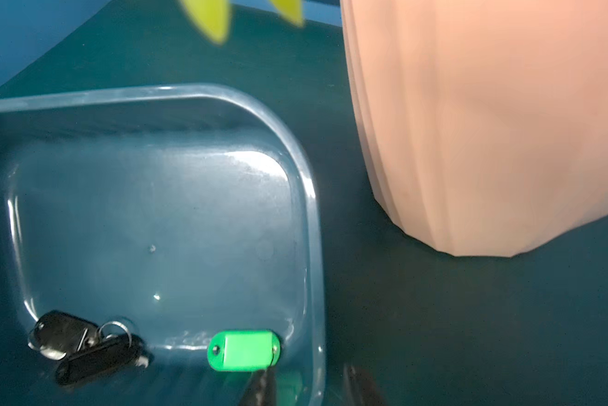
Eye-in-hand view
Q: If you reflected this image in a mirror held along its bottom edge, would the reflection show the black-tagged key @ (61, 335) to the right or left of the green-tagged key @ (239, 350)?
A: left
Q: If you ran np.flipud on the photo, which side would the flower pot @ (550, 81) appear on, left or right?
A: right
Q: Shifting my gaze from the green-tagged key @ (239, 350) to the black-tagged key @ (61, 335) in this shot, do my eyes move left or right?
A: left
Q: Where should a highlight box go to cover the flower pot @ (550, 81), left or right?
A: right
